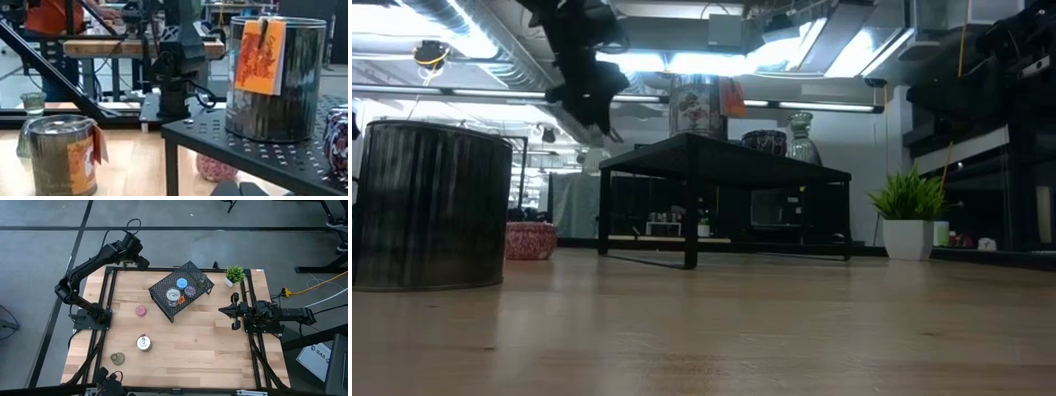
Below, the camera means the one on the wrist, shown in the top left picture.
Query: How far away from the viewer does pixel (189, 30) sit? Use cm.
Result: approximately 73.2 centimeters
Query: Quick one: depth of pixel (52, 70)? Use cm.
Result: approximately 74.4 centimeters
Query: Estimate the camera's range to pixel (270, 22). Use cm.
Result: approximately 28.5 centimeters
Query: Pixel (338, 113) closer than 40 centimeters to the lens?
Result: yes
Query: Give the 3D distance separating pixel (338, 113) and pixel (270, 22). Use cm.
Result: approximately 7.9 centimeters
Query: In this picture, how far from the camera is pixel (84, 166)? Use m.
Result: approximately 0.497 meters
